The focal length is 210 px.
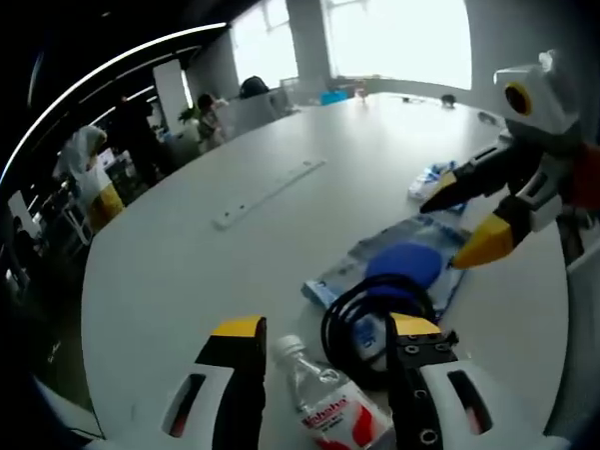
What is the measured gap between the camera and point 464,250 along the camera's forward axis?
106 millimetres

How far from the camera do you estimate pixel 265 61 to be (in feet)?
9.256

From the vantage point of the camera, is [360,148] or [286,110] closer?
[360,148]

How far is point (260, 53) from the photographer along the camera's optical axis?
2767mm

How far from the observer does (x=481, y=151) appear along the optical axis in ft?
0.455

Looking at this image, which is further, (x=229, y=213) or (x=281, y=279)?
(x=229, y=213)

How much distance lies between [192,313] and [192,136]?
112.33 inches

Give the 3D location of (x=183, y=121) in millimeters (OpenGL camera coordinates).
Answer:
(-1909, 1639, -2731)

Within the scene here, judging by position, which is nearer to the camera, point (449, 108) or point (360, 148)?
point (360, 148)

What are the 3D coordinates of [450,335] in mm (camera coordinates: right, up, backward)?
(144, -109, -147)

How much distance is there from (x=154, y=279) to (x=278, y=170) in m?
0.373

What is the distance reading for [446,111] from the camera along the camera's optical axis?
0.860 m

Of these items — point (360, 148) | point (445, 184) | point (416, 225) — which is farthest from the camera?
point (360, 148)

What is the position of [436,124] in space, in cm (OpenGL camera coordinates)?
(55.1, 42.1, -66.7)

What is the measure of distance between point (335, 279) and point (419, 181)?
0.916 feet

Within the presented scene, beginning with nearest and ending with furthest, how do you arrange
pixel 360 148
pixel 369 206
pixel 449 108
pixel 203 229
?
pixel 369 206 < pixel 203 229 < pixel 360 148 < pixel 449 108

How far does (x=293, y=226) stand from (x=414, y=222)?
187mm

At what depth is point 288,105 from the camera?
158.1 centimetres

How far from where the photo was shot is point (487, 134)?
1.847ft

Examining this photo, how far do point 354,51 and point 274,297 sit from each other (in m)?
2.815

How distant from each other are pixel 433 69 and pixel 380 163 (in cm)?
212.0

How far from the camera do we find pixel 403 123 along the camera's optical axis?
692mm

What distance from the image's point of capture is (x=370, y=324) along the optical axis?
18.2 centimetres
